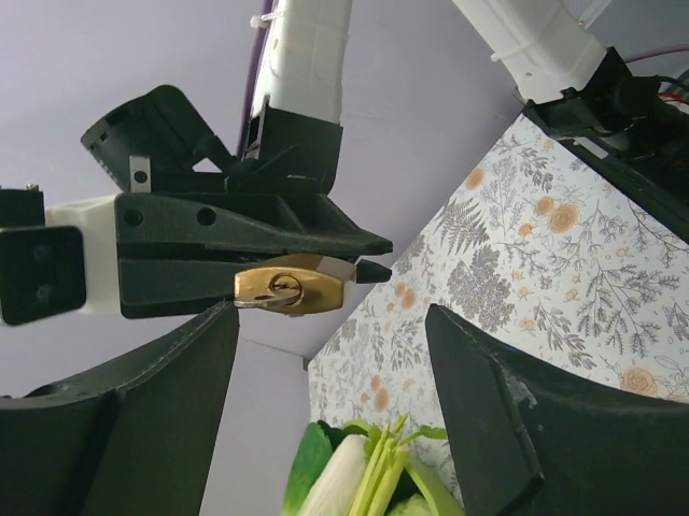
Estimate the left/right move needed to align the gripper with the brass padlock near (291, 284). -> left 10 mm
